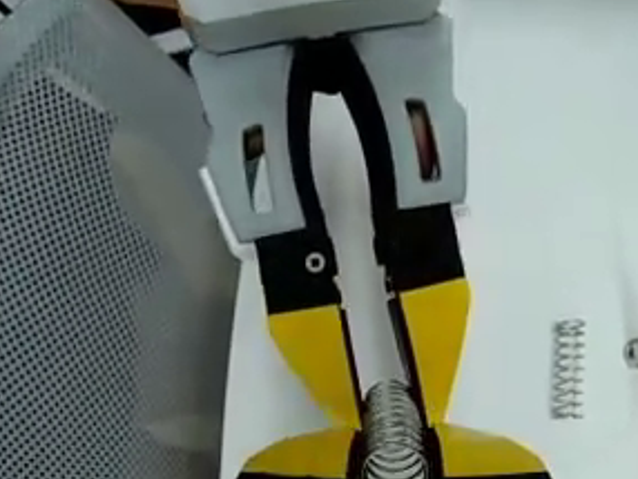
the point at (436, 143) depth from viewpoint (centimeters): 14
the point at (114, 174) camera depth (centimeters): 24
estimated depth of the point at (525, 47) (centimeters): 31
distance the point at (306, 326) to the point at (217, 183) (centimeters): 5
